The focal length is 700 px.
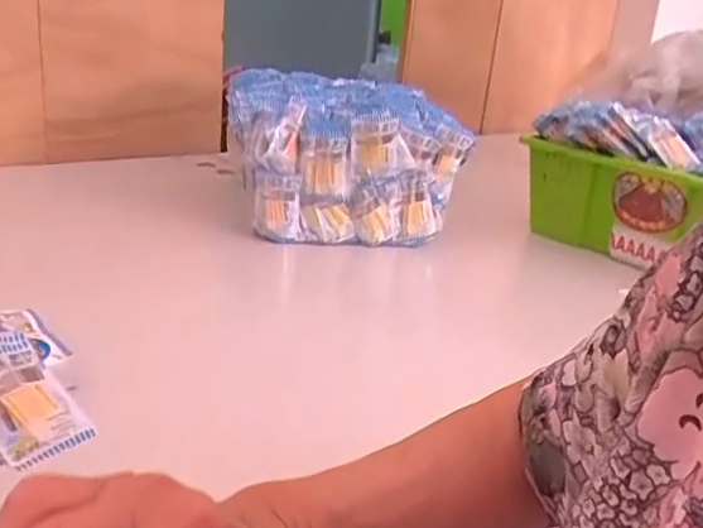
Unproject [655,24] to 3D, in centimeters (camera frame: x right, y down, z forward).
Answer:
(91.0, -71.6, 209.8)

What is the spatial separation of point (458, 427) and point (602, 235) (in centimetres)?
73.3

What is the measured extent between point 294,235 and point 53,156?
67.2 centimetres

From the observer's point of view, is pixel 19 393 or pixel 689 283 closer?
pixel 689 283

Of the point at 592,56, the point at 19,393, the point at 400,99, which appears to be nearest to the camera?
the point at 19,393

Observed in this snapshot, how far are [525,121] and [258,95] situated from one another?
1.302 meters

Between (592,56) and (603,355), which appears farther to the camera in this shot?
(592,56)

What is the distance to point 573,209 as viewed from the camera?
107.8 cm

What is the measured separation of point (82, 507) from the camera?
0.256m

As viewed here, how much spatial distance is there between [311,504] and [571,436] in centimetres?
13.3

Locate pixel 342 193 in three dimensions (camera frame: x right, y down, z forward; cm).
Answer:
(-1.3, -10.0, 100.2)

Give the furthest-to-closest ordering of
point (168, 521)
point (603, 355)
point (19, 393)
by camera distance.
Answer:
point (19, 393)
point (603, 355)
point (168, 521)

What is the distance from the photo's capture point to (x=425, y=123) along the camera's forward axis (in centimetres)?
98.3

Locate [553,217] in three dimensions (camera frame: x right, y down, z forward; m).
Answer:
(0.314, -0.072, 1.092)

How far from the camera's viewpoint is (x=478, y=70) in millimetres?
2005

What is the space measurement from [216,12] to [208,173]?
457 mm

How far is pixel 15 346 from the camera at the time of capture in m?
0.574

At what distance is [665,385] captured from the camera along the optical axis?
25.4 centimetres

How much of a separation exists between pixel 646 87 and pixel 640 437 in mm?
1177

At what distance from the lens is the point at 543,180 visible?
1112 millimetres

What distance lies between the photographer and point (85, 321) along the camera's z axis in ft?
4.496

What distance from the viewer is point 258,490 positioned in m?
0.340

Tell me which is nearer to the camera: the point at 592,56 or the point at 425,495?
the point at 425,495
